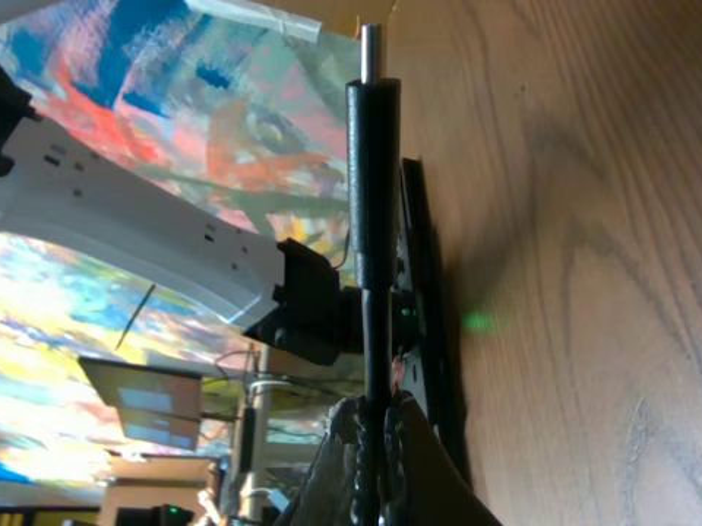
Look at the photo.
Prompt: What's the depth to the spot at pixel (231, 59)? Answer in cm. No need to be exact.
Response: 84 centimeters.

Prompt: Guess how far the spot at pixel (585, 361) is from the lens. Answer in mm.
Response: 259 millimeters.

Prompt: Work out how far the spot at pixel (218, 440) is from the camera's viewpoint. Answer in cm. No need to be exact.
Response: 256 centimeters.

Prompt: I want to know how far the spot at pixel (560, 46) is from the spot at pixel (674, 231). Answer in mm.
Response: 172 millimeters.

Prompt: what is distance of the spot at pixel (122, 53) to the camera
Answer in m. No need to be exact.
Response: 0.84 meters.

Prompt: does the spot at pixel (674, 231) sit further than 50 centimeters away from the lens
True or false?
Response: False.

